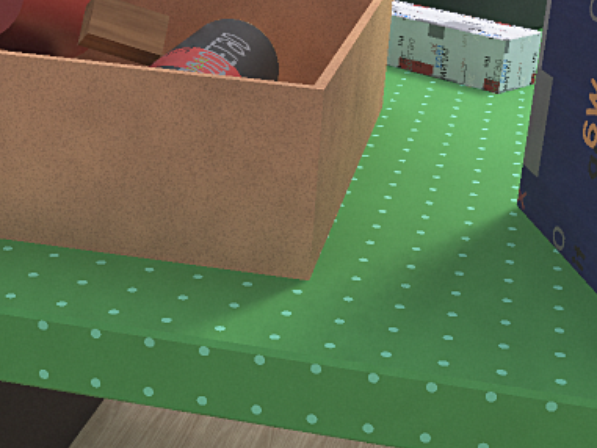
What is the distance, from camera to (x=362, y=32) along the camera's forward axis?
0.50 metres

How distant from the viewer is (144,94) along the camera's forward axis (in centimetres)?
41.2

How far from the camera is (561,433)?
0.36 m

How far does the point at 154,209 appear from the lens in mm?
427

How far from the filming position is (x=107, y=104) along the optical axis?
1.364 feet

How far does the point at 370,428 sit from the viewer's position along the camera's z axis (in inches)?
14.73

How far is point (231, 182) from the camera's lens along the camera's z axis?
41.8 cm

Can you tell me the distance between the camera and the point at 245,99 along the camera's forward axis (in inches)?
15.96
